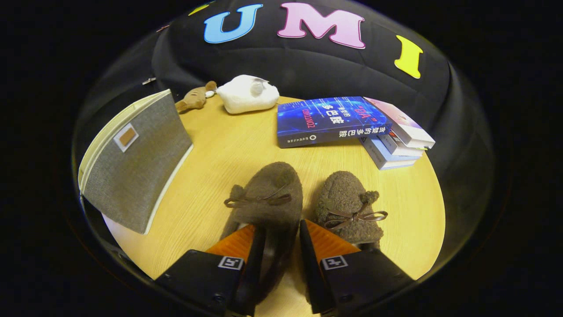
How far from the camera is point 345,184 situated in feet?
0.546

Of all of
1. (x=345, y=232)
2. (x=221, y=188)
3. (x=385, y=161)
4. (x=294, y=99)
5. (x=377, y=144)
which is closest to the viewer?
(x=345, y=232)

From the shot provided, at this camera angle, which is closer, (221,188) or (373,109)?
(221,188)

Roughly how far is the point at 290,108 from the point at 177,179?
1.117 ft

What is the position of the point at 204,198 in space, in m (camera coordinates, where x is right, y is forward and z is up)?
(-0.142, 0.218, -0.069)

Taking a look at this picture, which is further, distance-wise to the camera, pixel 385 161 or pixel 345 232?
pixel 385 161

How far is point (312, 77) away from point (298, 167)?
49.8 centimetres

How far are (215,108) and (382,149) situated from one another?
21.96 inches

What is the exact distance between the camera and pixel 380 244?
0.541 feet

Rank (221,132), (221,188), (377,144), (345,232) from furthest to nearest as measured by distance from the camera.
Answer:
(221,132)
(377,144)
(221,188)
(345,232)

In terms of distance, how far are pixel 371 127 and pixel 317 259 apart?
11.99 inches

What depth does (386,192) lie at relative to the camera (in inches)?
9.49

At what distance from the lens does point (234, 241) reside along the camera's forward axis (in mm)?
93

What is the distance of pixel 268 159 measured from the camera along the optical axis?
0.293 meters

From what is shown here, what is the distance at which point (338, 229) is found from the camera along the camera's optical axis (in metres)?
0.119

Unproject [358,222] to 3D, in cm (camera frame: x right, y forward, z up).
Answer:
(7.1, 11.9, -6.5)

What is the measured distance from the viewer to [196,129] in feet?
1.179

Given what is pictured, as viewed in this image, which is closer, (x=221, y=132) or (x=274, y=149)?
(x=274, y=149)

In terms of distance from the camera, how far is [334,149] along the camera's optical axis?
0.324 m

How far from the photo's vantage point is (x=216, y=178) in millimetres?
251

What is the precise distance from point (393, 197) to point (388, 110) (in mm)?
294

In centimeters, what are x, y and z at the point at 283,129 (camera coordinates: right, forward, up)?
(-0.4, 30.1, 8.6)

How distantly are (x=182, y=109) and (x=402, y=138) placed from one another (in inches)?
28.70
